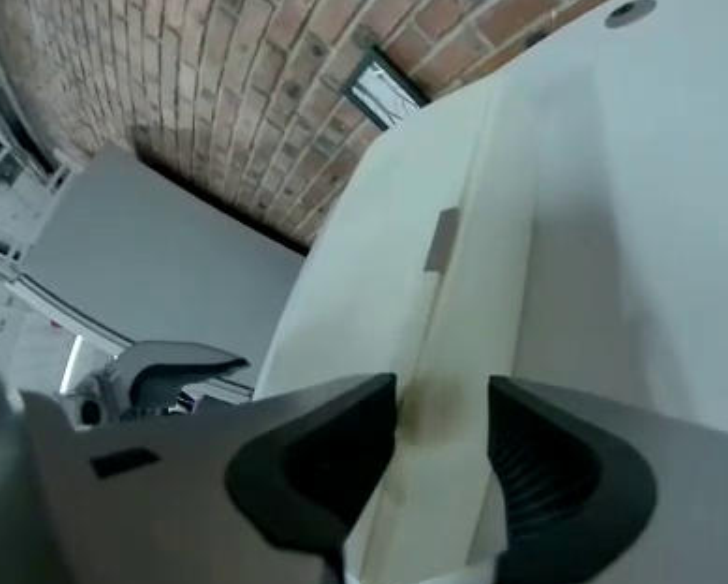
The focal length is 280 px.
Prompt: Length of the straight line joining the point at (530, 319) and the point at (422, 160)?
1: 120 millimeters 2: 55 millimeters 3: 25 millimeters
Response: 1

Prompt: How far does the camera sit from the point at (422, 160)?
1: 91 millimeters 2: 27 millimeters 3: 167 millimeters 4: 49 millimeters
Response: 3

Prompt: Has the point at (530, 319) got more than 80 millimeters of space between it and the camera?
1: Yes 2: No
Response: 1

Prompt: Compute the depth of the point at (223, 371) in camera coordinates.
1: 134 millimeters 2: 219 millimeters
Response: 2

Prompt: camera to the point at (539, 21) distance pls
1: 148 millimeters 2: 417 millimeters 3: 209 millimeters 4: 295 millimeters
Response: 3

